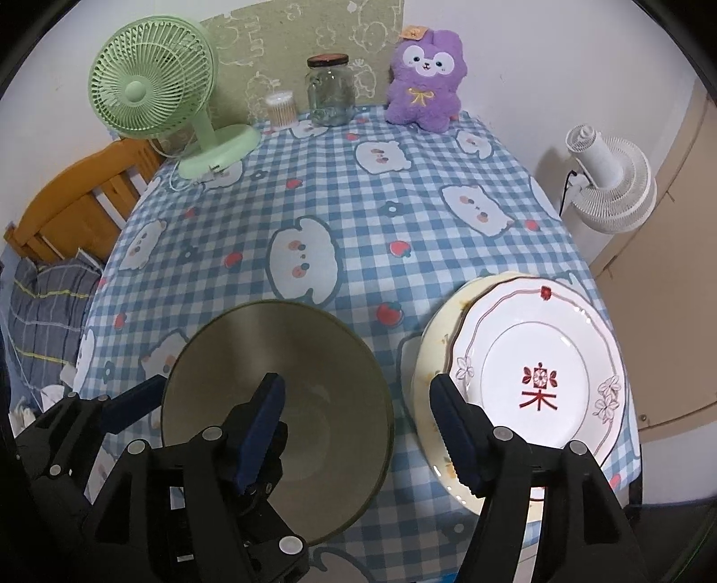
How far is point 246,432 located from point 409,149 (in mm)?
429

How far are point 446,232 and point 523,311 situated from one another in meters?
0.134

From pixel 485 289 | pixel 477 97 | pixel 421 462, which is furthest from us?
pixel 477 97

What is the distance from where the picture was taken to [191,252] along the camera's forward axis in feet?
0.993

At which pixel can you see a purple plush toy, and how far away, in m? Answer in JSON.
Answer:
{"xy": [424, 76], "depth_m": 0.336}

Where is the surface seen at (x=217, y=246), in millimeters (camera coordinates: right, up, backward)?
(-171, 75, -303)

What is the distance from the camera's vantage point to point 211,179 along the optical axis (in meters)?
0.371

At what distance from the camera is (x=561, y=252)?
11.01 inches

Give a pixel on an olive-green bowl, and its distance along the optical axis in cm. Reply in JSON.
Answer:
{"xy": [291, 354], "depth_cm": 15.1}

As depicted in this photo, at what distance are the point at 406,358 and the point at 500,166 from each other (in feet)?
1.175

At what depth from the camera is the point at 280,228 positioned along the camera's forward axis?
1.012 ft

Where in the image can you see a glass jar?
(330, 90)

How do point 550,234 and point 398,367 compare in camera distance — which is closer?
point 398,367

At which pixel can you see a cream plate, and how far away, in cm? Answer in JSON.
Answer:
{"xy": [430, 359], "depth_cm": 18.6}

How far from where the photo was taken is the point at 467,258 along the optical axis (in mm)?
277

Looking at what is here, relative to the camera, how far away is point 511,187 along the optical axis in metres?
0.341

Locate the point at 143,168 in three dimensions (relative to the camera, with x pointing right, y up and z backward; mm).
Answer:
(-511, 333, -448)

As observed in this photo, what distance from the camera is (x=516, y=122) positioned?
0.488 meters

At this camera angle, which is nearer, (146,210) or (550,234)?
(550,234)

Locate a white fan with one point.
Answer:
(614, 184)

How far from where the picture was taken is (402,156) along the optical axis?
371 millimetres

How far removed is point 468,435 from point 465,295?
0.495 feet

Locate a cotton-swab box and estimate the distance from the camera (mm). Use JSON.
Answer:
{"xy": [280, 108], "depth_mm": 392}
